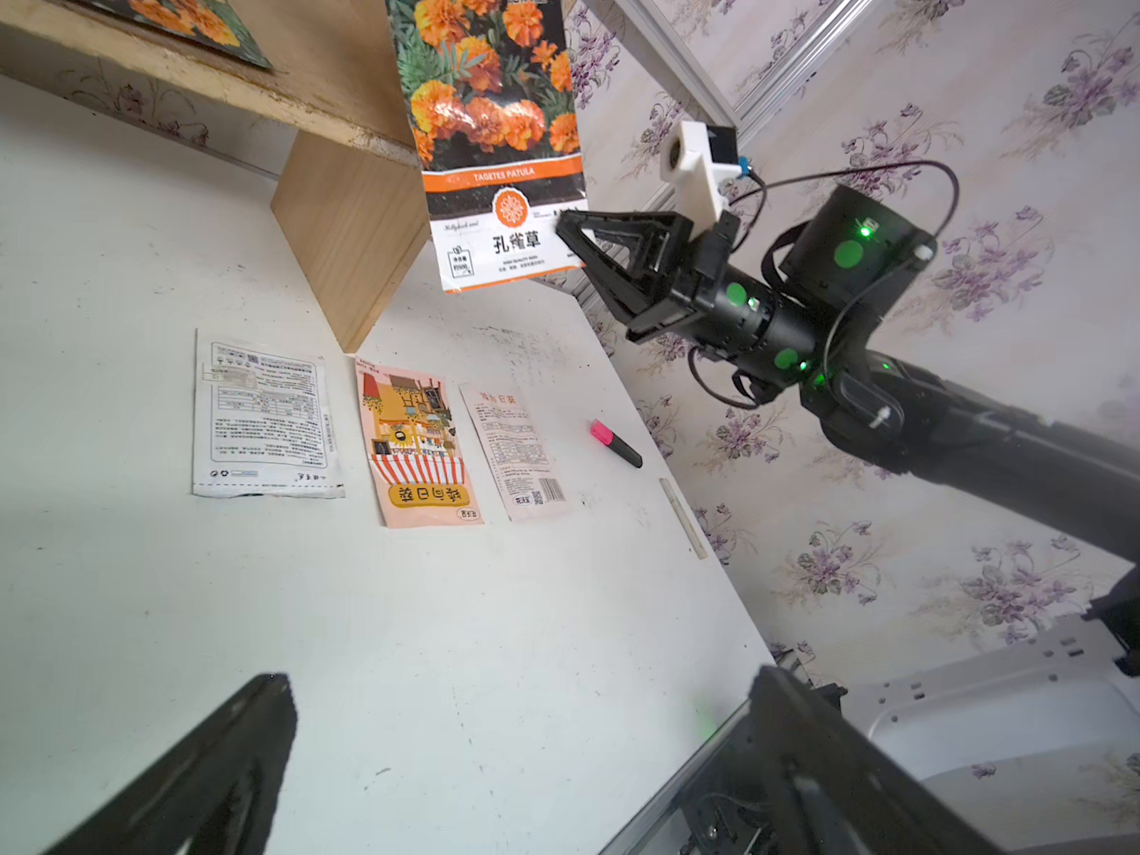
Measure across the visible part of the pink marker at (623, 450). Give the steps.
Actual size ~ 10.7 cm
Edge pixels: (591, 424), (642, 466)
Size in pixels = sqrt((642 - 591)**2 + (466 - 424)**2) = 66 px
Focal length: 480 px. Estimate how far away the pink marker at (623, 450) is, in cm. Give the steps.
Depth = focal length * actual size / size in pixels = 480 * 10.7 / 66 = 77.8 cm
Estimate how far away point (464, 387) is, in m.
0.584
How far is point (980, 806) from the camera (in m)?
0.623
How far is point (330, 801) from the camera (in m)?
0.286
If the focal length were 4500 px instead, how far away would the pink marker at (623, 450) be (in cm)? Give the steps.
Depth = focal length * actual size / size in pixels = 4500 * 10.7 / 66 = 729.5 cm
